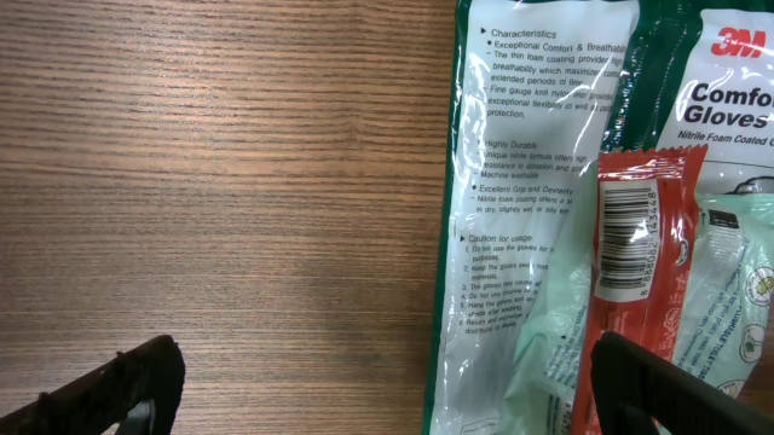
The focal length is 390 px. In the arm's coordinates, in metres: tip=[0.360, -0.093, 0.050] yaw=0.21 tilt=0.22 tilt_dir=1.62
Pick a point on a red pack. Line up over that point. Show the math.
Red pack: pixel (648, 207)
Where the gripper would land: (381, 268)
Offset right in the picture ≈ 0.067 m
Offset up in the picture ≈ 0.036 m
Picture right, in the arm's axes = (cos(yaw), sin(yaw)) = (cos(0.21), sin(0.21)) = (0.978, 0.208)
Picture up, in the arm's axes = (-sin(yaw), cos(yaw)) = (-0.208, 0.978)
Move = offset right · picture right + offset up · picture up = 0.067 · (0.978, 0.208) + 0.036 · (-0.208, 0.978) = (0.058, 0.049) m
New position = tip + move = (0.360, -0.093) + (0.058, 0.049) = (0.418, -0.044) m
Distance to move = √(0.058² + 0.049²) = 0.076 m
Lined up before the move (within 0.02 m)? 0.076 ≥ 0.02, so no
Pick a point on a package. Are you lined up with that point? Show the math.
Package: pixel (541, 48)
Where the gripper would land: (381, 268)
Offset right in the picture ≈ 0.050 m
Offset up in the picture ≈ 0.079 m
Picture right, in the arm's axes = (cos(yaw), sin(yaw)) = (cos(0.21), sin(0.21)) = (0.978, 0.208)
Picture up, in the arm's axes = (-sin(yaw), cos(yaw)) = (-0.208, 0.978)
Move = offset right · picture right + offset up · picture up = 0.050 · (0.978, 0.208) + 0.079 · (-0.208, 0.978) = (0.032, 0.088) m
New position = tip + move = (0.360, -0.093) + (0.032, 0.088) = (0.392, -0.005) m
Distance to move = √(0.032² + 0.088²) = 0.094 m
Lined up (within 0.02 m)? 0.094 ≥ 0.02, so no
